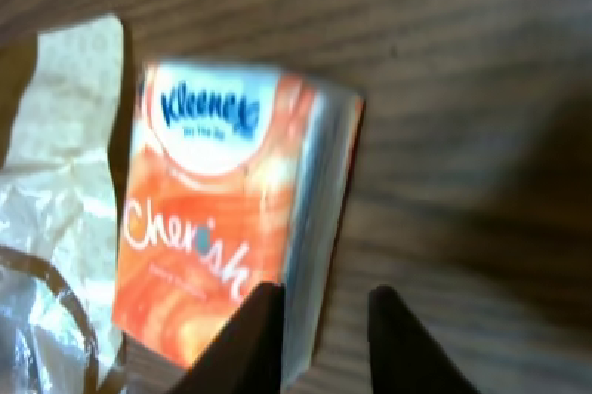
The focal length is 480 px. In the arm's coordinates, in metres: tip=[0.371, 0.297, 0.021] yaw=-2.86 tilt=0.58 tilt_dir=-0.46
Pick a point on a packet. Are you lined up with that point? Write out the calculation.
Packet: pixel (243, 128)
Where the gripper would land: (378, 267)
Offset right in the image ≈ -0.022 m
Offset up in the image ≈ 0.035 m
Image right, in the arm's axes = (cos(yaw), sin(yaw)) = (cos(-2.86), sin(-2.86)) = (-0.961, -0.278)
Image up, in the arm's axes = (-sin(yaw), cos(yaw)) = (0.278, -0.961)
Move = offset right × image right + offset up × image up = -0.022 × (-0.961, -0.278) + 0.035 × (0.278, -0.961) = (0.031, -0.028) m
Target = tip + move = (0.371, 0.297) + (0.031, -0.028) = (0.402, 0.269) m
Distance to move = √(0.031² + (-0.028)²) = 0.042 m
Lined up (within 0.02 m)? 0.042 ≥ 0.02, so no
